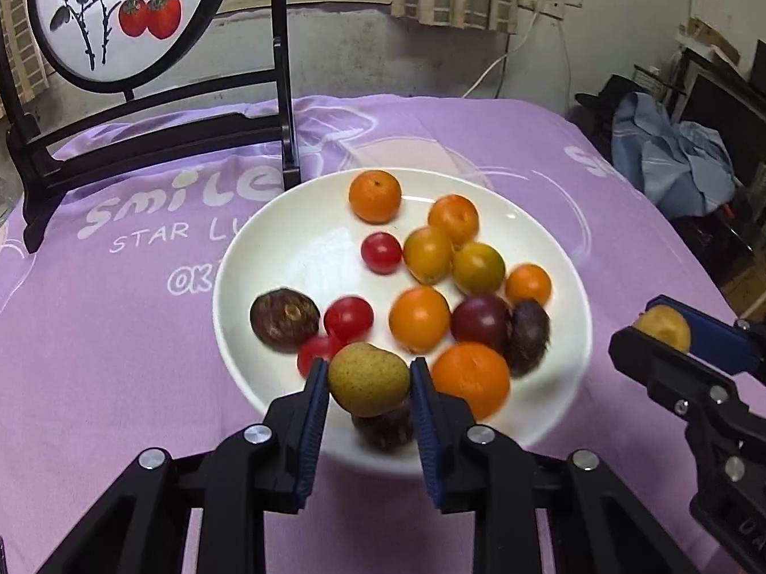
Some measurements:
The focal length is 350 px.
> Jaw opening for the red tomato at pixel (x=380, y=250)? In inches, please. Round it. Answer in JSON.
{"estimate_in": 1}
> Which object, the red tomato at pixel (x=380, y=250) or the black stand at pixel (x=85, y=165), has more distance to the camera? Answer in JSON.
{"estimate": "black stand"}
> Camera-to-white plate at pixel (x=301, y=243) range? In inches, please. Round it. Answer in JSON.
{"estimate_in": 11}
